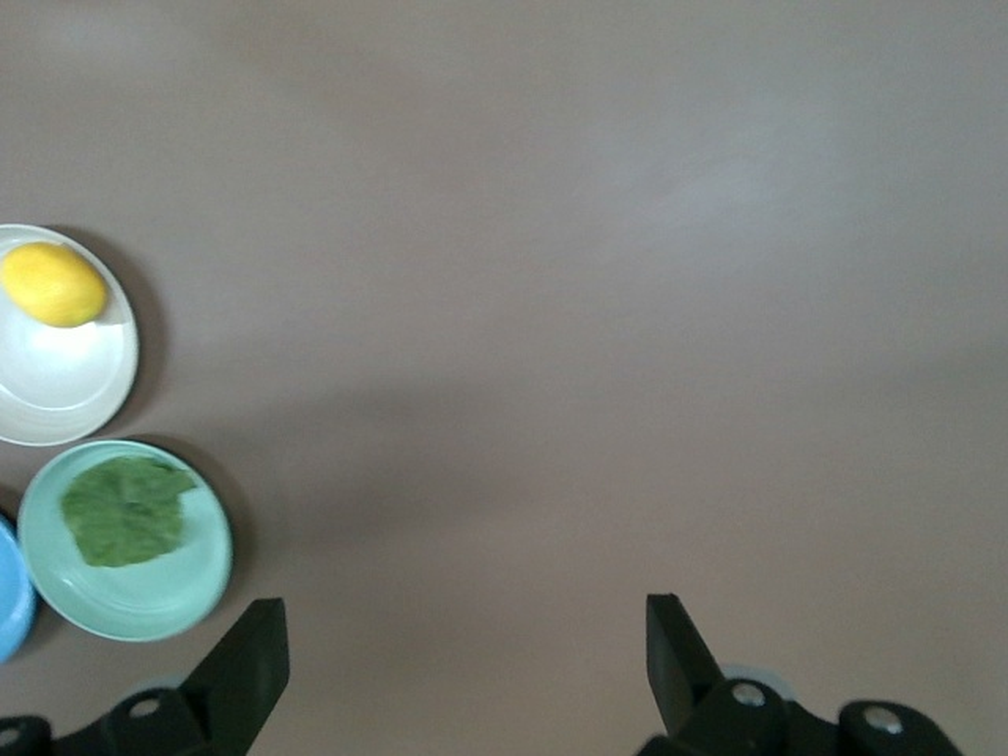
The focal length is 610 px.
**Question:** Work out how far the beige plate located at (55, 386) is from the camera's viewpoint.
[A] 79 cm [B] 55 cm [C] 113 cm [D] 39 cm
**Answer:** B

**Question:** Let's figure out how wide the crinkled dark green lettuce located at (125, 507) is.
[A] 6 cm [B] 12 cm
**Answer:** B

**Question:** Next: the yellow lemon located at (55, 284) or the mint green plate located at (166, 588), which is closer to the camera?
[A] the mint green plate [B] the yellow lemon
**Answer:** B

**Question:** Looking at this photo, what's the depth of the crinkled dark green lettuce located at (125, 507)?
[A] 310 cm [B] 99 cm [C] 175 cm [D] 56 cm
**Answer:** D

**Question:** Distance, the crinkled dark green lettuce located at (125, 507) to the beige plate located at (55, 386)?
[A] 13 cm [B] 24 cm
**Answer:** A

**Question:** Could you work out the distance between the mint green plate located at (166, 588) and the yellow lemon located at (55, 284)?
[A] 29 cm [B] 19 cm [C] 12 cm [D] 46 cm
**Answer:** A

